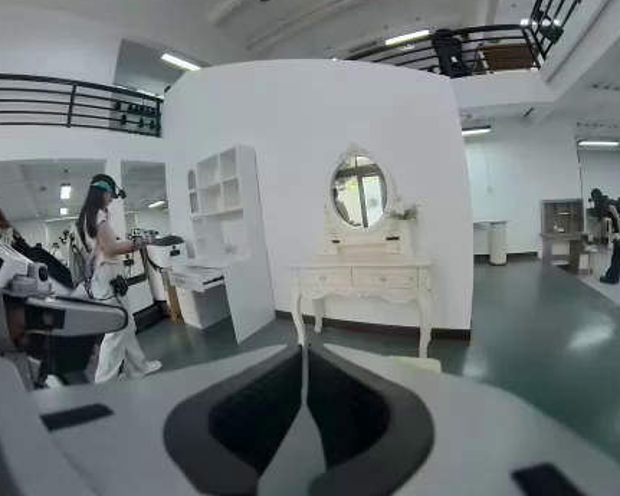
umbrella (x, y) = not in the image
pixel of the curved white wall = (271, 180)
